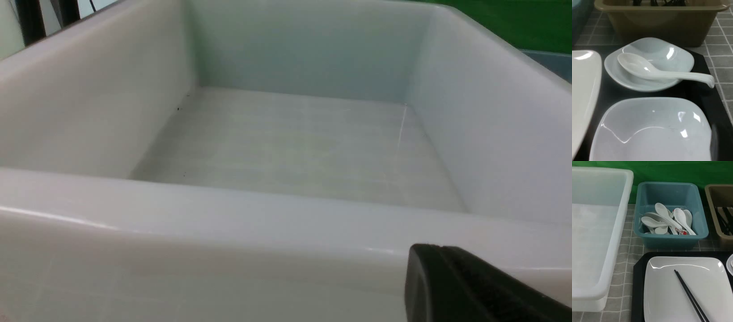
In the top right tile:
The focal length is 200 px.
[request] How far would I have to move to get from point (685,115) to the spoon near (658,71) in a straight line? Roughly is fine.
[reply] 9 centimeters
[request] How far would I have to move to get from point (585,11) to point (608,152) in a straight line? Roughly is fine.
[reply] 31 centimeters
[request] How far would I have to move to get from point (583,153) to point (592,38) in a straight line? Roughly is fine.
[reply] 26 centimeters
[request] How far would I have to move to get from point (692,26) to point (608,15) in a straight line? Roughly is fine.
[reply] 14 centimeters
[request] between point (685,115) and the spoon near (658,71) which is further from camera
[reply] the spoon near (658,71)
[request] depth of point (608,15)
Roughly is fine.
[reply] 33 centimeters
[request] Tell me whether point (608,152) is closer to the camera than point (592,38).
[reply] yes
